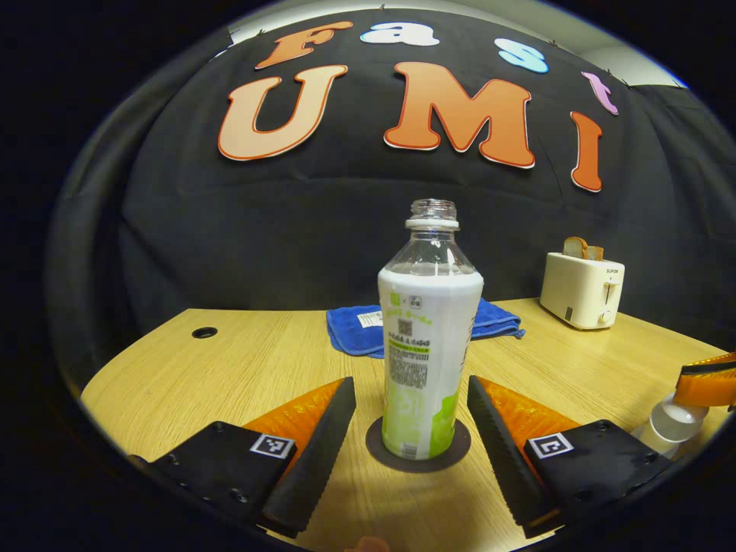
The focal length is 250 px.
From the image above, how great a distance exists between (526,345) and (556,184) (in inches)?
8.85

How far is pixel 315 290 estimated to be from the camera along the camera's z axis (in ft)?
0.786

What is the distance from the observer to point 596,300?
0.145 m

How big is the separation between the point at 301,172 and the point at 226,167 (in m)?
0.087

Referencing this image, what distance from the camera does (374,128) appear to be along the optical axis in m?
0.195

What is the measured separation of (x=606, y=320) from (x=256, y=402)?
282 mm

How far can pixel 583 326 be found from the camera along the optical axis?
6.07 inches

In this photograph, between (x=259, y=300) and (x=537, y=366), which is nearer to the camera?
(x=537, y=366)

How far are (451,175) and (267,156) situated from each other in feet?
0.591

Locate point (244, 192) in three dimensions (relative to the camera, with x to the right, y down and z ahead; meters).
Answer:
(-0.126, -0.092, 0.208)

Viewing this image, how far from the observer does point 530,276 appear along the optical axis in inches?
9.66

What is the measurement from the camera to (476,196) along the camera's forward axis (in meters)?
0.215

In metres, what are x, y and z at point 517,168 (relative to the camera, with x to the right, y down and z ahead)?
(0.156, -0.136, 0.206)

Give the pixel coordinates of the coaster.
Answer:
[455,454]

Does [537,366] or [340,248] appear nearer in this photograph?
[537,366]

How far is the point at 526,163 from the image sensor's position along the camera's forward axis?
0.203m

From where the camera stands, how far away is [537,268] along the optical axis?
0.243 m

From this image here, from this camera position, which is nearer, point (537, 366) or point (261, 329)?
point (537, 366)
